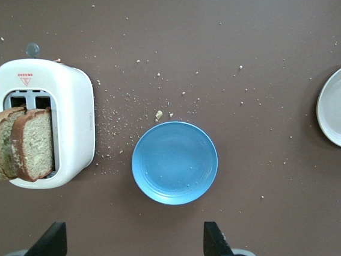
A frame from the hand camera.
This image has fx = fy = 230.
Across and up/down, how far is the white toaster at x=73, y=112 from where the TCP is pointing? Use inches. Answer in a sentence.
The alignment correction needed for the white toaster at x=73, y=112 in the gripper's frame is 4.8 inches left and 3.4 inches up.
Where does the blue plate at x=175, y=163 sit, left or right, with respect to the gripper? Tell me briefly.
The blue plate at x=175, y=163 lies to the gripper's right.
